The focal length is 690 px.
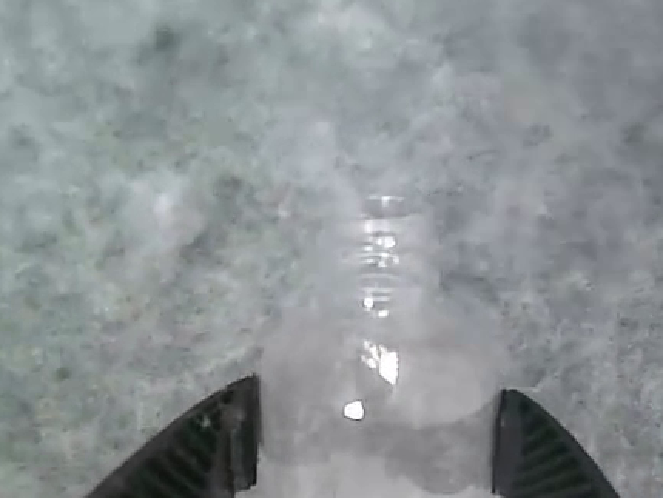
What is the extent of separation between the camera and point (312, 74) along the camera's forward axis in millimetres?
136

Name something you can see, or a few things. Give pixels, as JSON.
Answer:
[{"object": "uncapped bottle", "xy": [380, 455]}]

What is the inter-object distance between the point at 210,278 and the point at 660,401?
0.11 metres

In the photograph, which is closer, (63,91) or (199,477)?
(199,477)

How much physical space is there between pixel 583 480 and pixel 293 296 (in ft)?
0.22

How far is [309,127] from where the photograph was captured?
0.454 feet

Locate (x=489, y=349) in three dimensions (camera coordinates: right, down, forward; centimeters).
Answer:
(3.4, 2.2, 14.8)

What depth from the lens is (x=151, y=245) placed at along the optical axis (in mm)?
140

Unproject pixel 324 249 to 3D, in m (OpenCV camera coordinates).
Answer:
(-0.001, 0.000, 0.145)

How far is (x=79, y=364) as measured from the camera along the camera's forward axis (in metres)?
0.14

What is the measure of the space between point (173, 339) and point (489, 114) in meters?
0.08

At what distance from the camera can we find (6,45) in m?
0.13

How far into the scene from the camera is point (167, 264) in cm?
14.0

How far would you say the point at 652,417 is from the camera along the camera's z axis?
16.0 centimetres

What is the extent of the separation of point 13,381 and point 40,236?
32 mm

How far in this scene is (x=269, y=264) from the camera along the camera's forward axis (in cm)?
14.4

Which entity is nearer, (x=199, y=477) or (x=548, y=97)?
(x=199, y=477)
